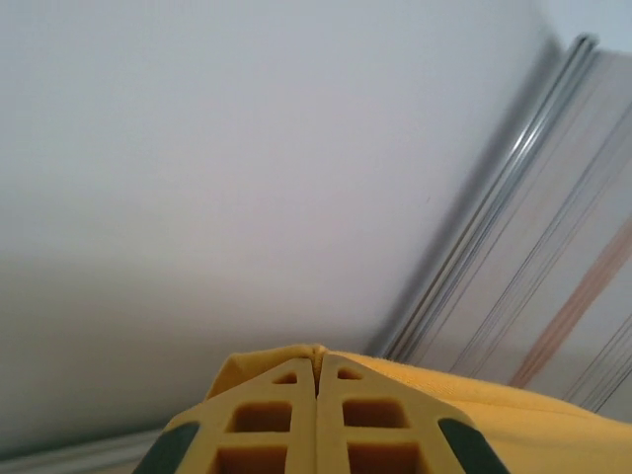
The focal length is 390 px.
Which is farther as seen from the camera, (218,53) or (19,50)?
(218,53)

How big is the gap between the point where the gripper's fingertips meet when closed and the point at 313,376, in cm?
1.4

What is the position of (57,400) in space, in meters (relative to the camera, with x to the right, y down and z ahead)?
(-0.394, 0.257, 0.590)

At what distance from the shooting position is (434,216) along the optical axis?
88.3cm

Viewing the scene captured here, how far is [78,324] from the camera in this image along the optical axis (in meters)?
0.544

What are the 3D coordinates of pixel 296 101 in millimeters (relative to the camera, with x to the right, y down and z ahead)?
(-22, -190, 550)

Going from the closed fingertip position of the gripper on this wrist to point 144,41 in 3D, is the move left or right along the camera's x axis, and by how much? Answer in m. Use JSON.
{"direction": "left", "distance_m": 0.184}

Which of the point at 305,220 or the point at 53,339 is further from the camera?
the point at 305,220

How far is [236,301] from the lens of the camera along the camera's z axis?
0.686 meters

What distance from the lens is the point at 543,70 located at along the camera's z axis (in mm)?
822

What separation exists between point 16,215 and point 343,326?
0.672 meters

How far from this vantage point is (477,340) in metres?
0.839

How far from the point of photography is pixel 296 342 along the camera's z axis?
0.843 meters

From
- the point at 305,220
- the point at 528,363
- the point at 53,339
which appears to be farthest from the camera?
the point at 528,363

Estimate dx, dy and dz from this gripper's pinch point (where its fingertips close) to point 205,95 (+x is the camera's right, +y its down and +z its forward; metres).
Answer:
(-0.133, -0.208, 0.385)

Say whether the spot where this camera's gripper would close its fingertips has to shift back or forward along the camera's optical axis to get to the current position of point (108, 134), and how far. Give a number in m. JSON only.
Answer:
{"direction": "forward", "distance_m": 0.350}

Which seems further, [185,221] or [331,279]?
[331,279]

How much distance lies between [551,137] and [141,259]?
2.612ft

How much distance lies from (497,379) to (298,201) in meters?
0.567

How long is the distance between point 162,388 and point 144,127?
1.564 ft

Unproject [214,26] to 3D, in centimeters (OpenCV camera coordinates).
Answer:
(-11.3, -24.3, 44.5)

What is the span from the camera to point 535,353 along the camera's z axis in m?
0.755

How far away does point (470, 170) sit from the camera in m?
0.868

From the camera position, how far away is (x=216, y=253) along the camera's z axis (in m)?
0.610

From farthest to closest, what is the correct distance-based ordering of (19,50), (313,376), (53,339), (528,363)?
(528,363)
(53,339)
(19,50)
(313,376)

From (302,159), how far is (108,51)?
0.296 meters

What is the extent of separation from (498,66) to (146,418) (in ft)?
3.106
